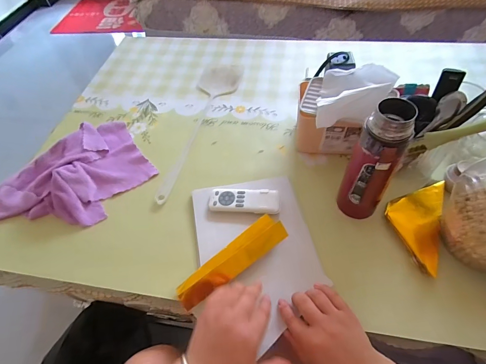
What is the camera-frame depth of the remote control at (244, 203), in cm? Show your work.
Edges: (209, 200), (279, 202)
True size parallel to the image plane ≈ 12.8 cm
Apparent size = √((279 - 209)² + (202 - 200)²) = 70 px
Focal length ≈ 300 px
Distance from the camera = focal length × true size / apparent size = 300 × 12.8 / 70 = 54.9 cm
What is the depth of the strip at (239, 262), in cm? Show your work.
Edges: (181, 303), (280, 221)
True size parallel to the image plane ≈ 19.8 cm
Apparent size = √((280 - 181)² + (303 - 221)²) = 129 px
Distance from the camera = focal length × true size / apparent size = 300 × 19.8 / 129 = 46.0 cm
